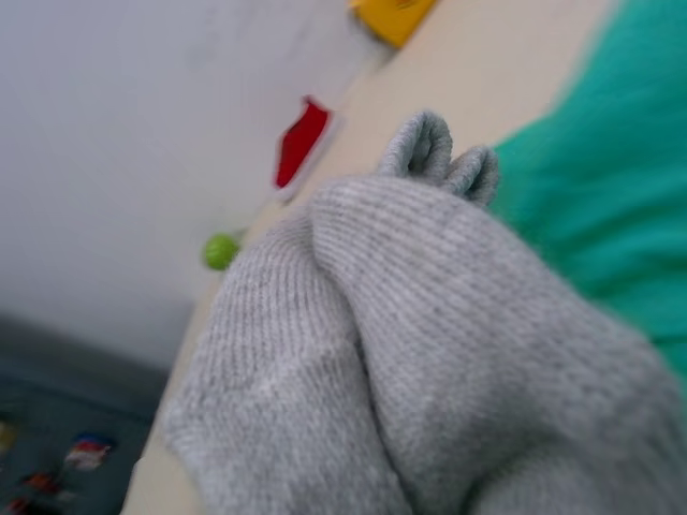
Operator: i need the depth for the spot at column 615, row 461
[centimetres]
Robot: Relative to the camera, the spot at column 615, row 461 sits at a depth of 6.9 cm.
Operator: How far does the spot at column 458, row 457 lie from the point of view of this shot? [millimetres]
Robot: From where the picture was taken, the spot at column 458, row 457 is about 80 mm away.
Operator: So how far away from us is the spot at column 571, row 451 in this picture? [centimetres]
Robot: The spot at column 571, row 451 is at a depth of 7.2 cm.
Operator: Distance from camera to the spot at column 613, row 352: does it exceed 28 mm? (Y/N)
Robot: Y.
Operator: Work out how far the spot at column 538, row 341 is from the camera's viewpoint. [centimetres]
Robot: The spot at column 538, row 341 sits 7.4 cm from the camera.
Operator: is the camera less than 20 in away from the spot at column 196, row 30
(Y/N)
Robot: N.
